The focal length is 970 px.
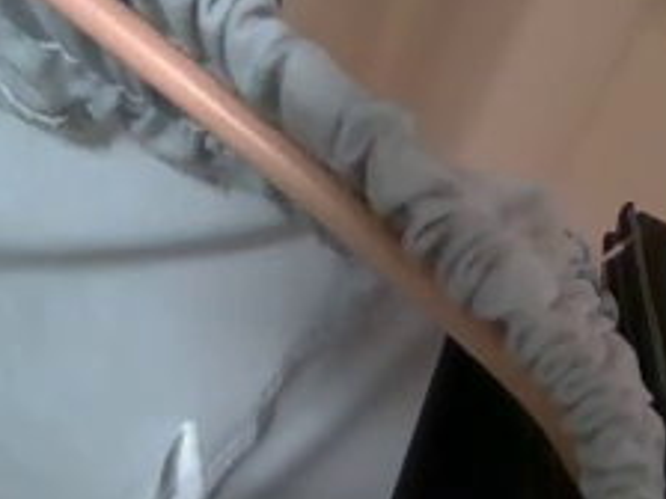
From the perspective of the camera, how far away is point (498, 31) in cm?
62.7

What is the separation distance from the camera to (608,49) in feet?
2.09

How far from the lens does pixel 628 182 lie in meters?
0.72

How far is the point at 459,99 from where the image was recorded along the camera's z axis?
0.67 m

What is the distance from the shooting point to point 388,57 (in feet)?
2.12
